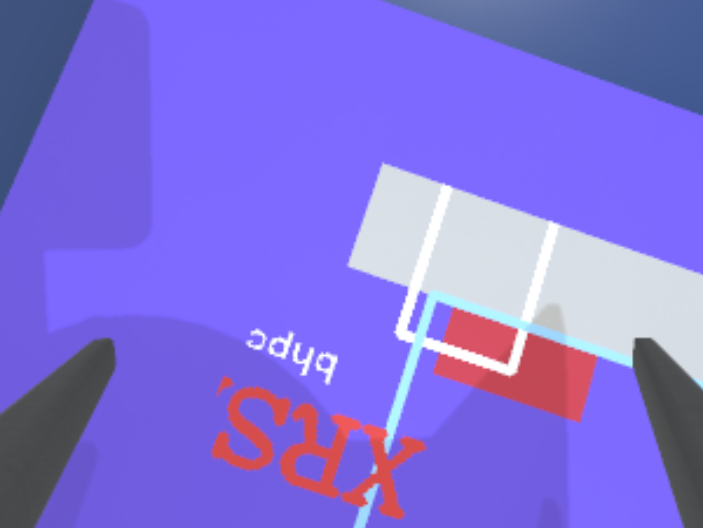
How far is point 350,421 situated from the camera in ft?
0.628

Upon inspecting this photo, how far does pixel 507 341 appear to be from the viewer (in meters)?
0.196

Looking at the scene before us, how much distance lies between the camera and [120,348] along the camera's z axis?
0.626ft

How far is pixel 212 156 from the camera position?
19.9cm

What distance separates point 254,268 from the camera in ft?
0.641

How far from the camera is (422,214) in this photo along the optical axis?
0.654 feet

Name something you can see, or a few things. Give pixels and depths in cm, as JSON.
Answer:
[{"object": "book", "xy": [352, 374], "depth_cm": 19.3}]

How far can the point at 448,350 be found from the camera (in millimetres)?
195
